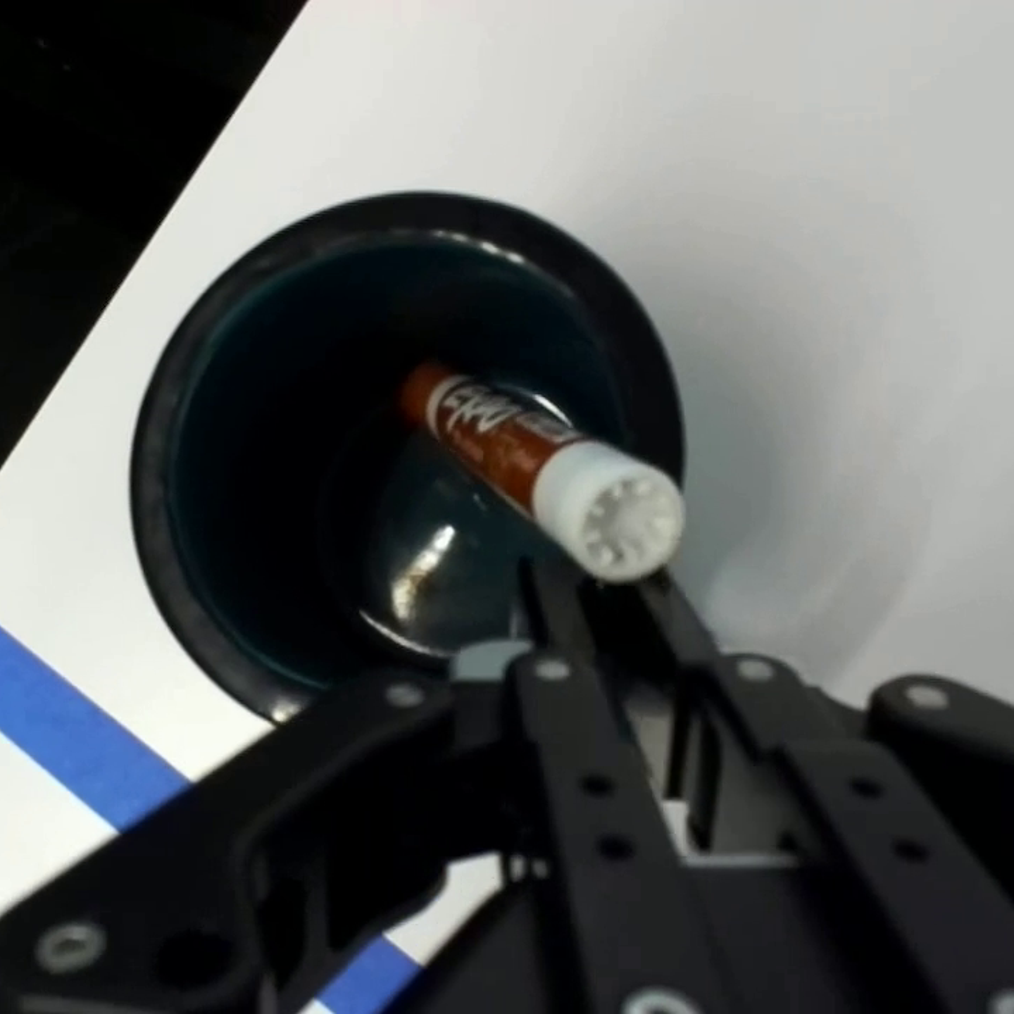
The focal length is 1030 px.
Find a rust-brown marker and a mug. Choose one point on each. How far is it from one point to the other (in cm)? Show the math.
Rust-brown marker: at (523, 458), depth ≈ 17.1 cm
Mug: at (258, 465), depth ≈ 23.1 cm
Difference in the image plane ≈ 5.2 cm
Depth difference = 23.1 − 17.1 = 6.0 cm
Total distance = √(difference in the image plane² + depth difference²) = √(5.2² + 6.0²) = 7.9 cm
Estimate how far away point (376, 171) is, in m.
0.30
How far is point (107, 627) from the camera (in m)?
0.30
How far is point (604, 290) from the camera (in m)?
0.18
